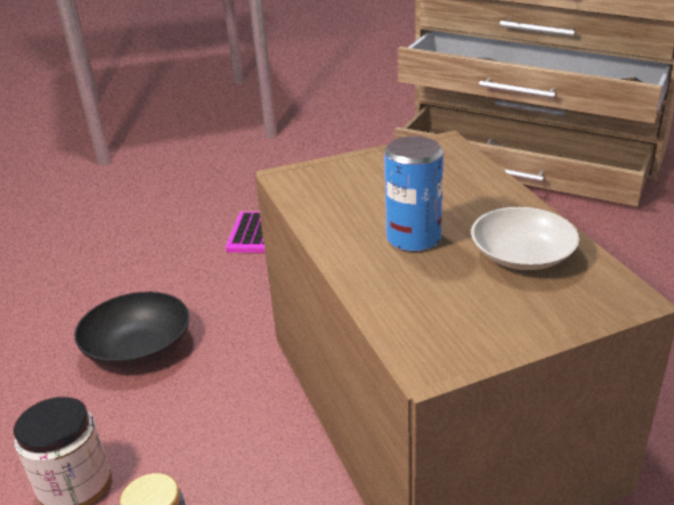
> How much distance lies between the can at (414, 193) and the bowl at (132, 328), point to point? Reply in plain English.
The can at (414, 193) and the bowl at (132, 328) sit about 24.8 inches from each other.
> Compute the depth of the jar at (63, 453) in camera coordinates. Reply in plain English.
The jar at (63, 453) appears at a camera distance of 36.9 inches.
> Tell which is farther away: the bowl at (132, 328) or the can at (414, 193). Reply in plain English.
Between the bowl at (132, 328) and the can at (414, 193), the more distant from the lens is the bowl.
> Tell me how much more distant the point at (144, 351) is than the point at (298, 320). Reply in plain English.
From the viewpoint, the point at (144, 351) is farther than the point at (298, 320) by approximately 7.2 inches.
